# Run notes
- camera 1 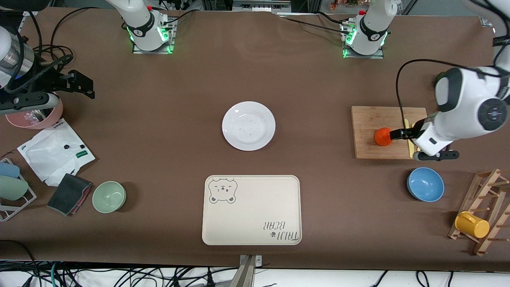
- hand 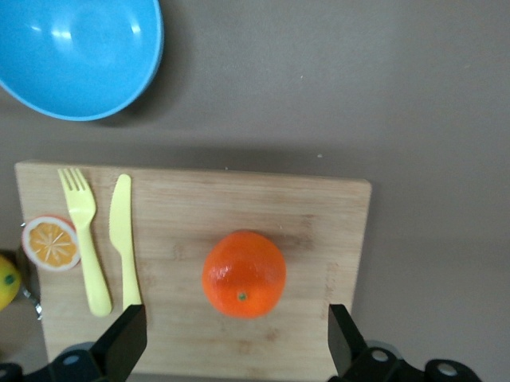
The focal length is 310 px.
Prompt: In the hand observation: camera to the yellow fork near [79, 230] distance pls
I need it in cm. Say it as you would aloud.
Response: twenty-nine centimetres

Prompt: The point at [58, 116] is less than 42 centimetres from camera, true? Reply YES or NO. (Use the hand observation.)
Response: YES

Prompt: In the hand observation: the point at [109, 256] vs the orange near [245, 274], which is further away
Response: the point at [109, 256]

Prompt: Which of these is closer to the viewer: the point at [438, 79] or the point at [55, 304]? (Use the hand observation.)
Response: the point at [438, 79]

